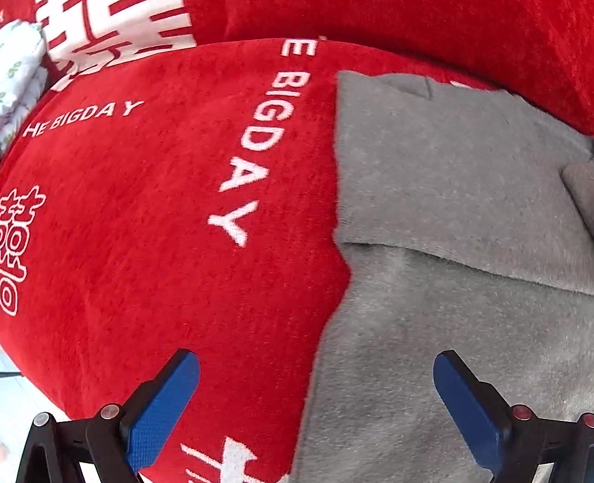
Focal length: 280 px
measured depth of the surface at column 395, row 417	13.0 centimetres.
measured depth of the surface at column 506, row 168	17.5 centimetres.
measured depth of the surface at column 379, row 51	24.1 centimetres.
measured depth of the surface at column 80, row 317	20.0 centimetres.
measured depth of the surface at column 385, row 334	14.6 centimetres.
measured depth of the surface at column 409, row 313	14.9 centimetres.
